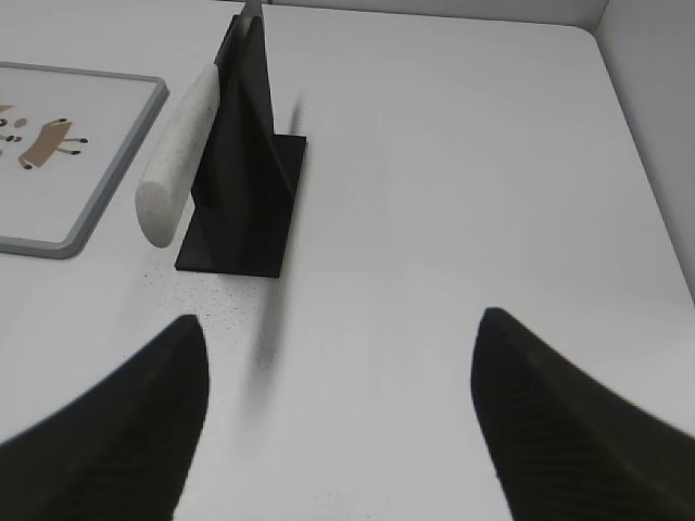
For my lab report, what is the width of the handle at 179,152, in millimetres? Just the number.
25

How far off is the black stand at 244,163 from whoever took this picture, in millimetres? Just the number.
384

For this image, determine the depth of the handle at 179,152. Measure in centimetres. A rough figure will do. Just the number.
27

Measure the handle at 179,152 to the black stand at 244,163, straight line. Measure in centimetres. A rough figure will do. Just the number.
12

